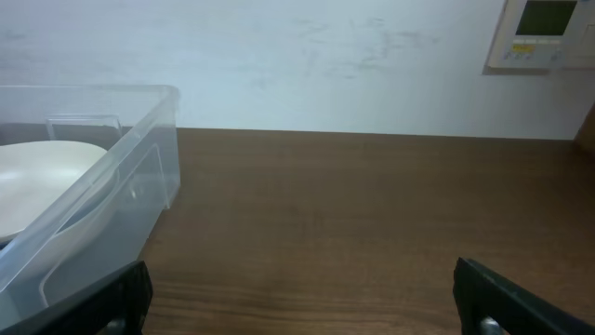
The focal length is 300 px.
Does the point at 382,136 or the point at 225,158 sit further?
the point at 382,136

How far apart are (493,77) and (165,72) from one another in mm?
631

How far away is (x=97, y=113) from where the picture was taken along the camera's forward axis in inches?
16.01

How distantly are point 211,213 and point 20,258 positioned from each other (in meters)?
0.24

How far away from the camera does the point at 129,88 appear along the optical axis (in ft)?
1.30

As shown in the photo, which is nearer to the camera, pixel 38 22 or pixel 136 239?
pixel 136 239

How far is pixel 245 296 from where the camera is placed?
283 millimetres

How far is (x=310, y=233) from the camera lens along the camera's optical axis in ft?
1.18

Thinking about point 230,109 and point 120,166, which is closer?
point 120,166

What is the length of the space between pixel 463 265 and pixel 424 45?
55.5 centimetres

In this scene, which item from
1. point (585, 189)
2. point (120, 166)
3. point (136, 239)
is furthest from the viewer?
point (585, 189)

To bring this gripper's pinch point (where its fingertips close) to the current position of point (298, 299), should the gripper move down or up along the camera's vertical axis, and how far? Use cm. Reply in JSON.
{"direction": "down", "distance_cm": 8.9}

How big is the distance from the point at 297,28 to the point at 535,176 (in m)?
0.47

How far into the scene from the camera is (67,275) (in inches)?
7.67

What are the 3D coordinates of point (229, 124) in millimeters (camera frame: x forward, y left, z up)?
(631, 137, 88)

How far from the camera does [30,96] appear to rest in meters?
0.39

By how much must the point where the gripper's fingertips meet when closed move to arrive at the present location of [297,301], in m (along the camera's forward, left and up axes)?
(0.185, -0.003, -0.090)

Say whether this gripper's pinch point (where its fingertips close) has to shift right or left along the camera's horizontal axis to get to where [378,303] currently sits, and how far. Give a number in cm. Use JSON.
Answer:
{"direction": "right", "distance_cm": 7.8}

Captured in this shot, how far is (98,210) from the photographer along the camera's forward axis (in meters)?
0.22

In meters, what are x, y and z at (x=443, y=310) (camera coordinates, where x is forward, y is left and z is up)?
(0.273, -0.136, -0.131)

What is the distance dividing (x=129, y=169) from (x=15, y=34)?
1.765ft

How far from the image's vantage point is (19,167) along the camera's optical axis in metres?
0.37

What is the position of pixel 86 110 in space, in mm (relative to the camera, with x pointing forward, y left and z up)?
(405, 281, 76)

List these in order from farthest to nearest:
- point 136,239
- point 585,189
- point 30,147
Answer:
point 585,189 → point 30,147 → point 136,239

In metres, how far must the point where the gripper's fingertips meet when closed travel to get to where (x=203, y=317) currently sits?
0.21

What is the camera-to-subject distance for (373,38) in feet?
1.79

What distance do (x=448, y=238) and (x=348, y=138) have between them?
29.6 cm
